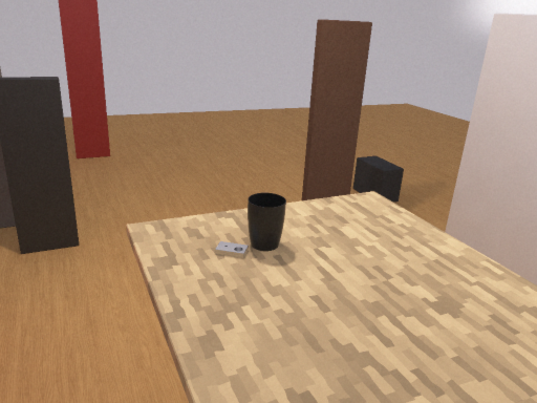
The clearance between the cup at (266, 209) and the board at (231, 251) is 0.013 m.
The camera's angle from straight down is 67 degrees.
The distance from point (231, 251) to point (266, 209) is 0.125 m.
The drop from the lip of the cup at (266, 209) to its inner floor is 0.108 m.
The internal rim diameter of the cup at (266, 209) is 0.085 m.
